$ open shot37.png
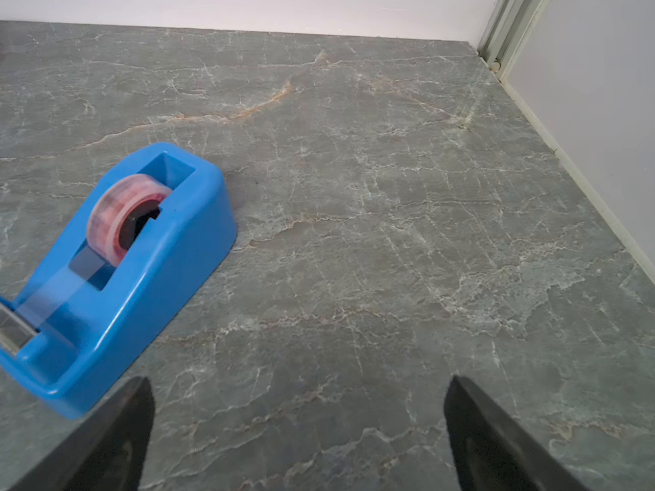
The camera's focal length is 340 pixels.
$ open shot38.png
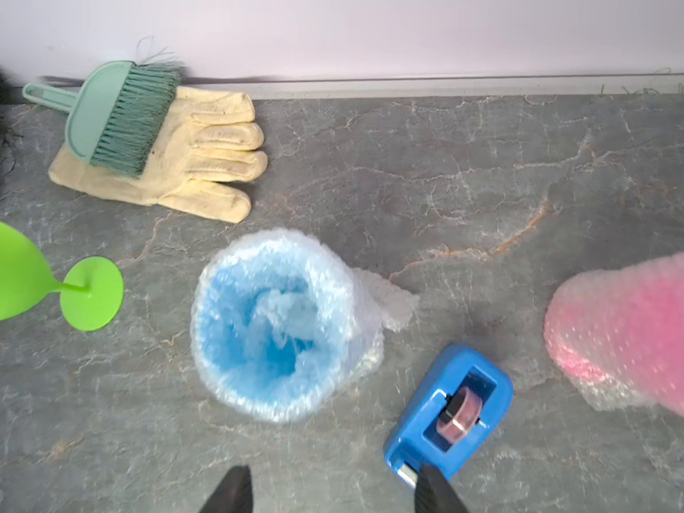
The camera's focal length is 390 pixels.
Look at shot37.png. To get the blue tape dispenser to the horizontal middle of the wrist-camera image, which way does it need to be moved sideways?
right
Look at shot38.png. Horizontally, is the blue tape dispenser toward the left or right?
right
